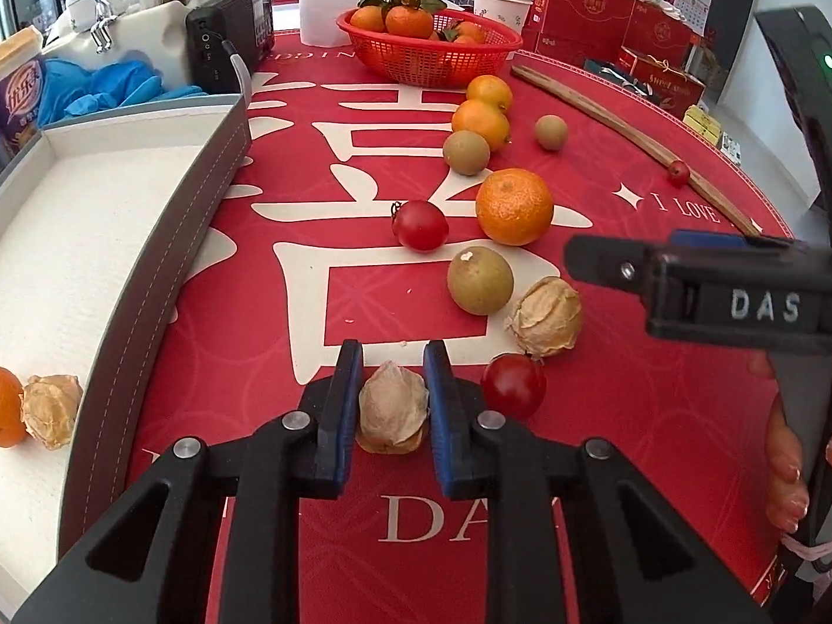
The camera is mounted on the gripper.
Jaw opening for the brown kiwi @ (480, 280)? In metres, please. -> roughly 0.025 metres
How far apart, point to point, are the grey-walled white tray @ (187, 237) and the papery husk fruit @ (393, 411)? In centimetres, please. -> I get 11.1 centimetres.
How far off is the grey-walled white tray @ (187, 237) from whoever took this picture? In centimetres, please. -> That's 13.8 centimetres.
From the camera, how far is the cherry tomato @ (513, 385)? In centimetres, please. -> Around 10.5 centimetres.
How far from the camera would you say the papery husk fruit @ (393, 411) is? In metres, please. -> It's about 0.095 metres away.
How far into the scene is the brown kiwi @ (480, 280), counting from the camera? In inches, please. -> Maybe 5.0 inches.
